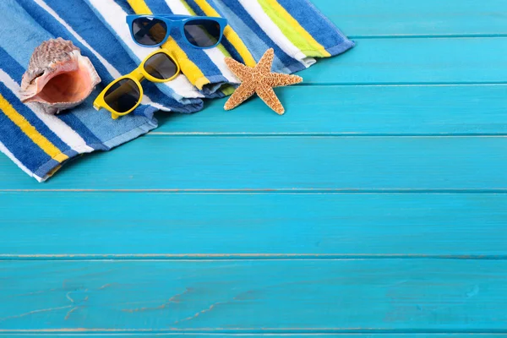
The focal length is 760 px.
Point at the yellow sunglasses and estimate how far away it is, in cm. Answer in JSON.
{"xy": [133, 86], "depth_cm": 107.8}
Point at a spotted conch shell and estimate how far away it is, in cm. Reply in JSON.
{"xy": [57, 77], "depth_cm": 108.0}
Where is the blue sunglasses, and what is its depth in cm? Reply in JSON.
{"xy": [185, 24], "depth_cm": 112.4}
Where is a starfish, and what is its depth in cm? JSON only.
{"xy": [258, 82], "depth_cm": 108.2}
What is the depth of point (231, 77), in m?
1.110
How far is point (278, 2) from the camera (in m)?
1.214
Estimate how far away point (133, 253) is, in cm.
98.7
